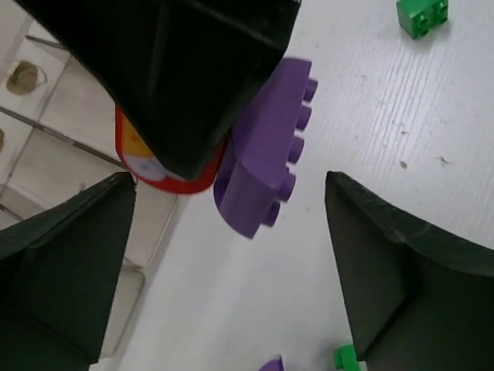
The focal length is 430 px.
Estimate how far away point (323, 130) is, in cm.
34.3
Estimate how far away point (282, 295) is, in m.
0.32
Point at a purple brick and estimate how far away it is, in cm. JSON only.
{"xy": [255, 182], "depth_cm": 12.5}
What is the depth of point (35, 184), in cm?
45.3
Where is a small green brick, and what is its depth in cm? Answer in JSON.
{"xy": [421, 9], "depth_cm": 30.7}
